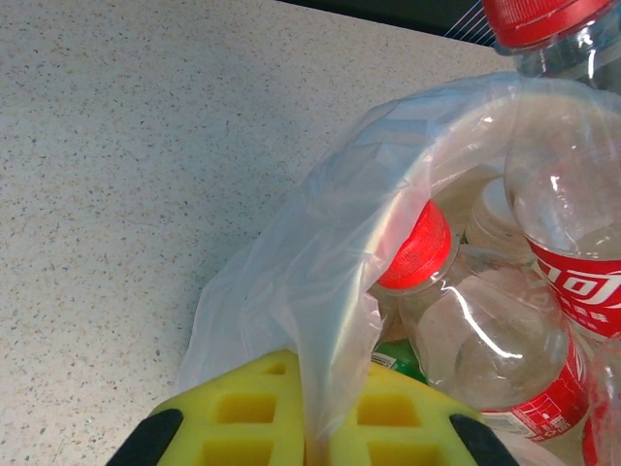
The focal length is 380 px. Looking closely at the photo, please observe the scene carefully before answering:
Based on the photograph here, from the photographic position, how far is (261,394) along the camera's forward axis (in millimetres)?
70

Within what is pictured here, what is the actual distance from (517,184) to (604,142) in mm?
25

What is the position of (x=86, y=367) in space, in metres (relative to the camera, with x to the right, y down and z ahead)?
(-0.184, 0.111, 0.308)

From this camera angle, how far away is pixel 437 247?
4.32 inches

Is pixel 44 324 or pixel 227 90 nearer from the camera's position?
pixel 44 324

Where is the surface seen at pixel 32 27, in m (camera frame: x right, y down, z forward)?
(-0.261, -0.192, 0.351)

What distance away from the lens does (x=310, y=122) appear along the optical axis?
458mm

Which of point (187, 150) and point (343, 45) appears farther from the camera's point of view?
point (343, 45)

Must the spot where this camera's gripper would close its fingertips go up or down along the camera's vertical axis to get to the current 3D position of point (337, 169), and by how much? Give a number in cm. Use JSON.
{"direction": "up", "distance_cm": 5.3}

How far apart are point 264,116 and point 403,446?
41.6cm

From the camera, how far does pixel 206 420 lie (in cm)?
6.1

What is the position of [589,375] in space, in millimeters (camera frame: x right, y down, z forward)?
(97, 49, 129)

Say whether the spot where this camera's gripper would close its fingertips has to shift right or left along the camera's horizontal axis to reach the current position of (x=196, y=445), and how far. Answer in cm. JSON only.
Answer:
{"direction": "left", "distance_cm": 1.8}

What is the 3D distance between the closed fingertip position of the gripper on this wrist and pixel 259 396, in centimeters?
2.5

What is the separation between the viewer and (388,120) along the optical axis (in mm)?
114

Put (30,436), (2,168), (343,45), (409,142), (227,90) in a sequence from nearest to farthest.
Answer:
(409,142) → (30,436) → (2,168) → (227,90) → (343,45)

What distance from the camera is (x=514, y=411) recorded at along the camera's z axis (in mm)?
127

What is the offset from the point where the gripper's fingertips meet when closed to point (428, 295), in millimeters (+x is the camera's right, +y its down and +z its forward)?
(36, -14, 27)

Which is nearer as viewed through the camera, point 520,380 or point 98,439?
point 520,380

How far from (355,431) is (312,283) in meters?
0.03

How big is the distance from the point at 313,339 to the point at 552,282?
3.98 inches

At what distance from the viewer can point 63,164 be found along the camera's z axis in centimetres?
33.5

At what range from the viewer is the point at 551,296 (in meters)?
0.13

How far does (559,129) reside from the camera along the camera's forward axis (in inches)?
4.37

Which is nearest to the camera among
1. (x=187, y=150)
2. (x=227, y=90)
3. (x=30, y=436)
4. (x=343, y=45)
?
(x=30, y=436)

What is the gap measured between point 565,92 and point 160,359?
1.118ft

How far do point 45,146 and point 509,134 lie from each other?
37.1 centimetres
